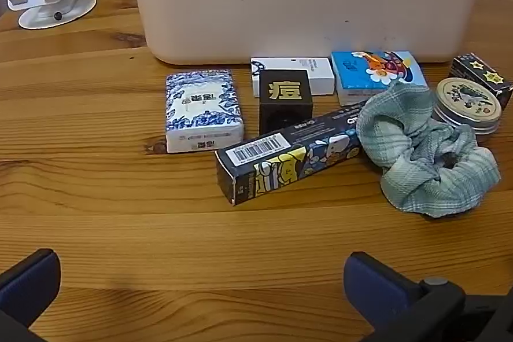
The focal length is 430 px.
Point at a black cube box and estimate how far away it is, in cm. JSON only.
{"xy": [285, 100], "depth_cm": 25.2}
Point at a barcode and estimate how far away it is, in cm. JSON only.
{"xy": [258, 149], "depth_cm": 23.4}
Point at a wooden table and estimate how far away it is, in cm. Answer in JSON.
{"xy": [88, 190], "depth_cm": 25.4}
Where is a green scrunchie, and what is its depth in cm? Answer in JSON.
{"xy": [429, 150], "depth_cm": 23.1}
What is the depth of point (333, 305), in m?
0.185
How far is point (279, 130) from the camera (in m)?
0.243
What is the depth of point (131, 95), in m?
0.327
